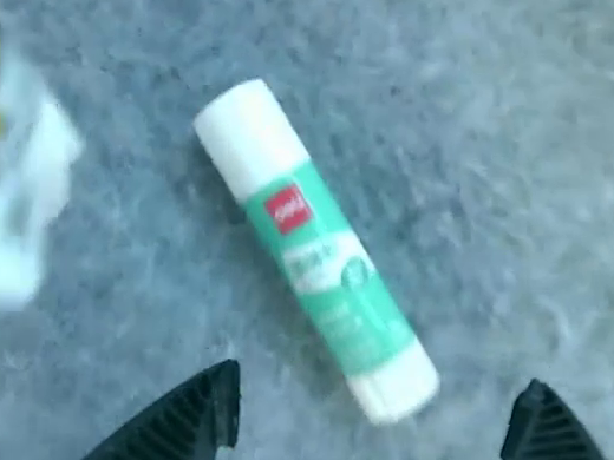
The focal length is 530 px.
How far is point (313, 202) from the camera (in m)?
0.128
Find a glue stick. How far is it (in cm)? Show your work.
Position in the image: (313, 249)
Edges: (223, 94), (411, 413)
Size in pixels = sqrt((411 - 223)^2 + (413 - 94)^2) = 370 px
Physical size ≈ 8.9 cm
Distance from the camera = focal length * physical size / size in pixels = 530 * 8.9 / 370 = 12.7 cm
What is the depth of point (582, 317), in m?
0.145
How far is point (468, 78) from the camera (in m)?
0.141
